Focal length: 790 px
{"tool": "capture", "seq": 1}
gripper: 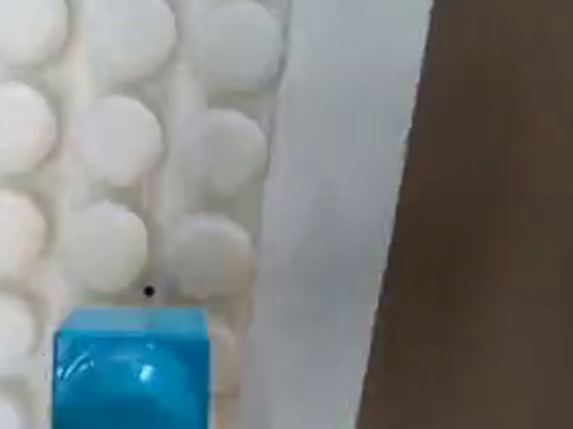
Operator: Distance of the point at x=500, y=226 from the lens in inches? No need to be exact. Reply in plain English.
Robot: The point at x=500, y=226 has a depth from the camera of 11 in.
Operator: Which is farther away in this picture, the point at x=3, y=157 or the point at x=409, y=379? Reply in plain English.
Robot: Measured from the camera, the farther of the point at x=3, y=157 and the point at x=409, y=379 is the point at x=409, y=379.
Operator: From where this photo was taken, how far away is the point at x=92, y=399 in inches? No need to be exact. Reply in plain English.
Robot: The camera depth at the point at x=92, y=399 is 5 in.
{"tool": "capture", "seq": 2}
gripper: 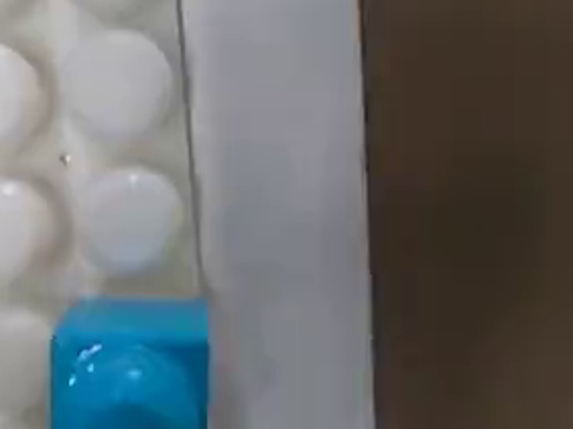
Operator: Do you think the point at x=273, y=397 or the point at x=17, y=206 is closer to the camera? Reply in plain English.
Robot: Between the point at x=17, y=206 and the point at x=273, y=397, the nearer to the camera turns out to be the point at x=17, y=206.
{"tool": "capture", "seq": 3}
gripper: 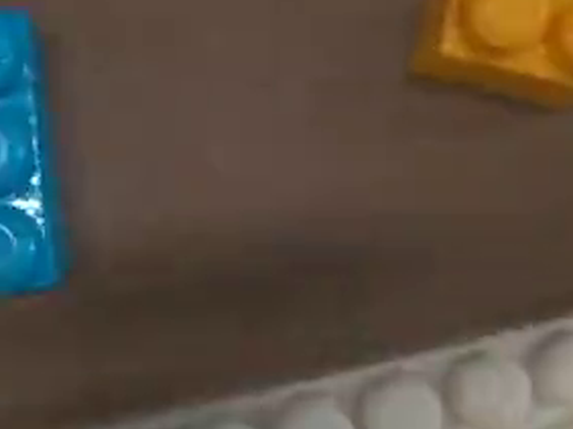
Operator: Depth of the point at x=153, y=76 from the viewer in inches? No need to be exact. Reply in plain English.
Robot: In camera coordinates, the point at x=153, y=76 has a depth of 12 in.
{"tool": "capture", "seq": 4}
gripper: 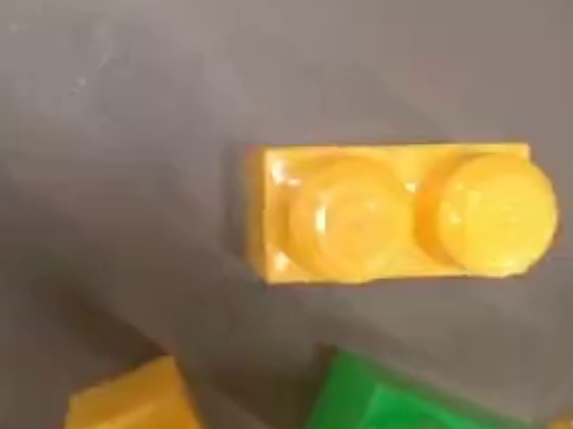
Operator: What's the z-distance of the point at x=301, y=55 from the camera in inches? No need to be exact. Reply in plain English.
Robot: The distance from the camera to the point at x=301, y=55 is 8 in.
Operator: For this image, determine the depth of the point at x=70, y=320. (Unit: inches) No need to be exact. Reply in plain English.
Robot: The point at x=70, y=320 has a depth from the camera of 8 in.
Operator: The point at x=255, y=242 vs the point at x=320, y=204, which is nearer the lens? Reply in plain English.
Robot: Comparing the point at x=255, y=242 and the point at x=320, y=204, the smaller distance from the camera belongs to the point at x=320, y=204.
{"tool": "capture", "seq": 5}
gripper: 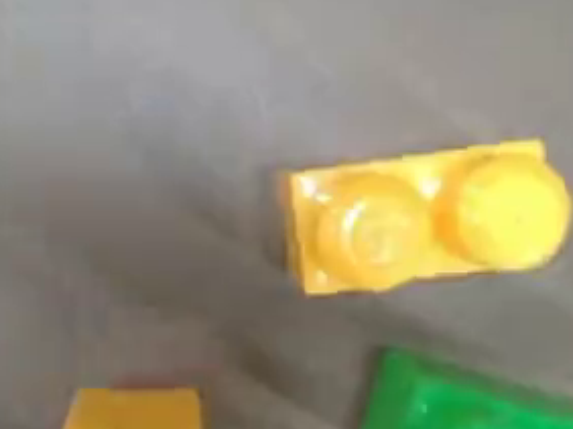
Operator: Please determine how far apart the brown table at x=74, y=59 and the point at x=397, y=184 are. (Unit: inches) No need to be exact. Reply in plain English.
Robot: The distance from the brown table at x=74, y=59 to the point at x=397, y=184 is 4 in.
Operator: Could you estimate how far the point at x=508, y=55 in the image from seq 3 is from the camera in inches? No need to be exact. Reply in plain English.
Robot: The z-distance from the camera to the point at x=508, y=55 in the image from seq 3 is 11 in.
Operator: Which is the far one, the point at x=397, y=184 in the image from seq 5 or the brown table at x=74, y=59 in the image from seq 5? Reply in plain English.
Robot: Given the point at x=397, y=184 in the image from seq 5 and the brown table at x=74, y=59 in the image from seq 5, the farther one from the lens is the brown table at x=74, y=59 in the image from seq 5.
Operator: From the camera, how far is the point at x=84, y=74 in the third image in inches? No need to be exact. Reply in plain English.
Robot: The depth of the point at x=84, y=74 in the third image is 12 in.
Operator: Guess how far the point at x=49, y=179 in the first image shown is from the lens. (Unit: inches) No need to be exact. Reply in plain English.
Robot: The distance between the lens and the point at x=49, y=179 in the first image shown is 9 in.
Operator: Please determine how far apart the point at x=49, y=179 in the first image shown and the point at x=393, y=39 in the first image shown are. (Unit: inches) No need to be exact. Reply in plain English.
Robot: The actual distance between the point at x=49, y=179 in the first image shown and the point at x=393, y=39 in the first image shown is close to 5 in.
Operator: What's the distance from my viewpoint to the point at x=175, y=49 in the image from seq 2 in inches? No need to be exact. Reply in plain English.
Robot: The distance between the lens and the point at x=175, y=49 in the image from seq 2 is 8 in.
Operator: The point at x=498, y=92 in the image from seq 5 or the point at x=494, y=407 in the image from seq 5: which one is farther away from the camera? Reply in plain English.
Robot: For the point at x=498, y=92 in the image from seq 5 versus the point at x=494, y=407 in the image from seq 5, the deeper object is the point at x=498, y=92 in the image from seq 5.
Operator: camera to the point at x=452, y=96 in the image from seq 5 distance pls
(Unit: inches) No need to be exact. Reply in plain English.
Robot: The distance between the lens and the point at x=452, y=96 in the image from seq 5 is 9 in.
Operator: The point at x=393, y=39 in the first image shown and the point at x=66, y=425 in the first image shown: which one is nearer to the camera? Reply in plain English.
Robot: Of the point at x=393, y=39 in the first image shown and the point at x=66, y=425 in the first image shown, the shallower in depth is the point at x=66, y=425 in the first image shown.
